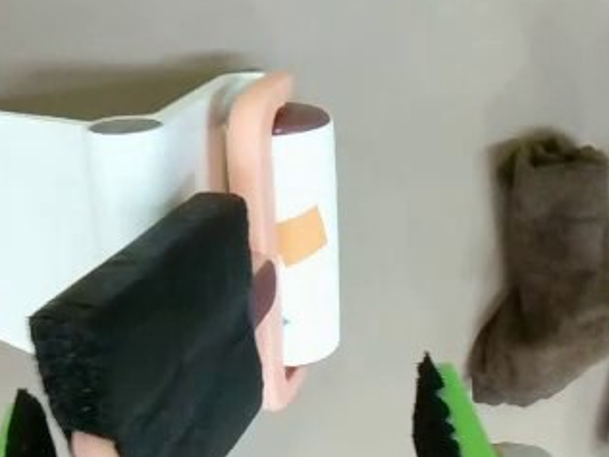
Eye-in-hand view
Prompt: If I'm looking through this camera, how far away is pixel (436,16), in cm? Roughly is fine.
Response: ~33 centimetres

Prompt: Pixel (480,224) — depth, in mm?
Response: ~391 millimetres

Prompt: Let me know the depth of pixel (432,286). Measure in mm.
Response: ~390 millimetres

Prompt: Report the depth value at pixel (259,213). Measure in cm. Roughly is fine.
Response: ~24 centimetres

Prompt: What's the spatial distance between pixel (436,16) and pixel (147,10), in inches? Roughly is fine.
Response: ~6 inches

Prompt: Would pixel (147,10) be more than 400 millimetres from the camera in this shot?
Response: no

